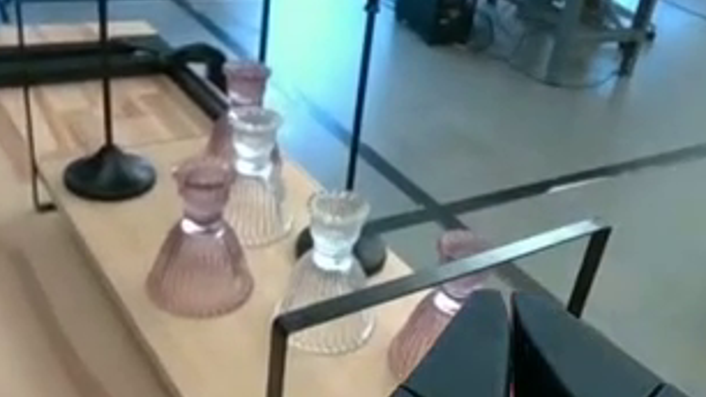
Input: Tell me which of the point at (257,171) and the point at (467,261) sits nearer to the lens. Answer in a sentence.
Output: Between the point at (467,261) and the point at (257,171), the nearer to the camera turns out to be the point at (467,261).
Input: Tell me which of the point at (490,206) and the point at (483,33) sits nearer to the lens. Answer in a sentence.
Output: Between the point at (483,33) and the point at (490,206), the nearer to the camera turns out to be the point at (490,206).
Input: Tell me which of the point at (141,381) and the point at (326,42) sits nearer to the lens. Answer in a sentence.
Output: Between the point at (326,42) and the point at (141,381), the nearer to the camera turns out to be the point at (141,381).
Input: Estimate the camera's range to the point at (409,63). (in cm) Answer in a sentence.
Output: The point at (409,63) lies at roughly 376 cm from the camera.
